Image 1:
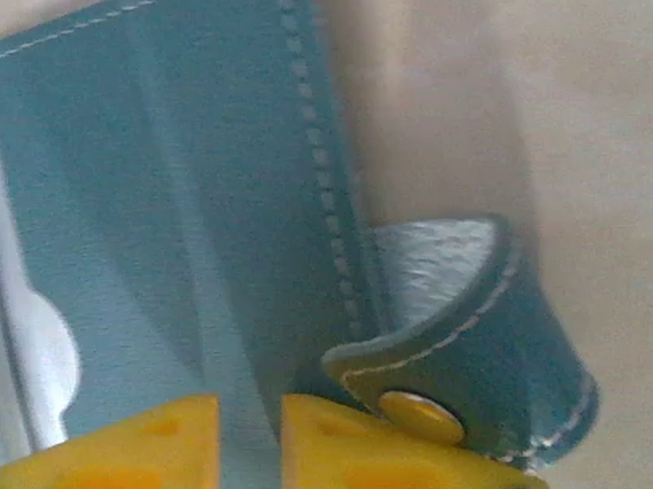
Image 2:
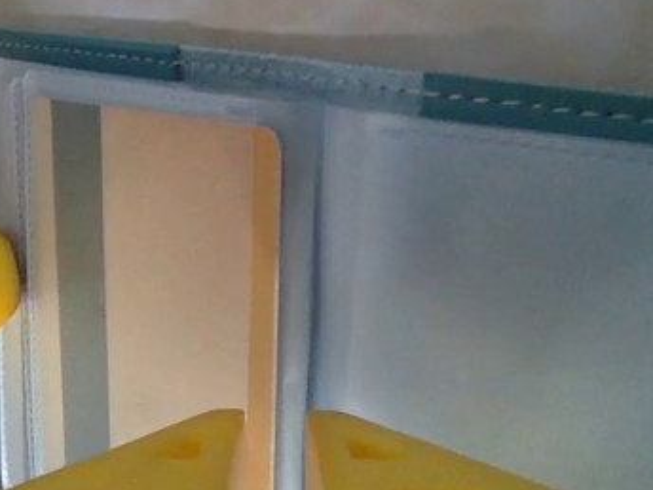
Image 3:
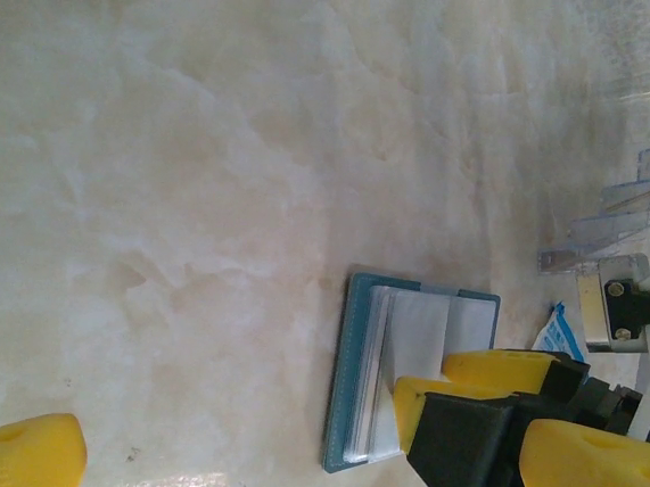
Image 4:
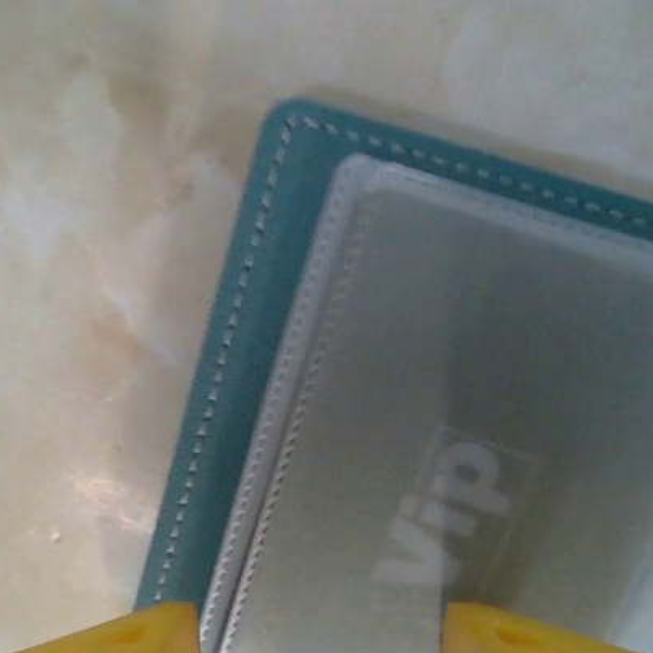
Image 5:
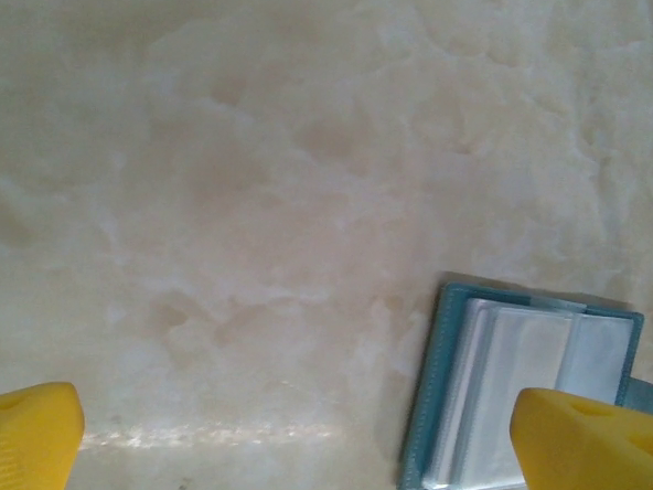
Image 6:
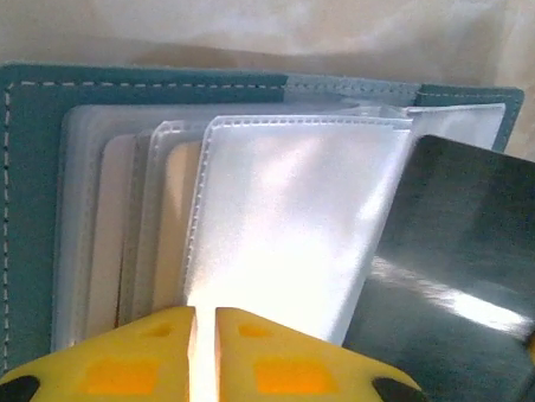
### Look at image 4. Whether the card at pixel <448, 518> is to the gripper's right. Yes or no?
Yes.

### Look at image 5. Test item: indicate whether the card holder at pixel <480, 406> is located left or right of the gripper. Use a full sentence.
With respect to the fingers, the card holder at pixel <480, 406> is located on the right.

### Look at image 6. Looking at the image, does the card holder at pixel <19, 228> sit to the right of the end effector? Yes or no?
No.

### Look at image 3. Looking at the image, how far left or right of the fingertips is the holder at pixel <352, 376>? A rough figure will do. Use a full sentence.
Measured left/right from the fingertips, the holder at pixel <352, 376> sits 1 in to the right.

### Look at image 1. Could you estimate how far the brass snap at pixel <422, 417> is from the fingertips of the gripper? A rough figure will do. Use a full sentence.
Measured from the fingertips, the brass snap at pixel <422, 417> is 1 in away.

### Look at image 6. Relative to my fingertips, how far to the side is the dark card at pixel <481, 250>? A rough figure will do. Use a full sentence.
To line the gripper up with the dark card at pixel <481, 250>, it needs to move 3 in to the right.

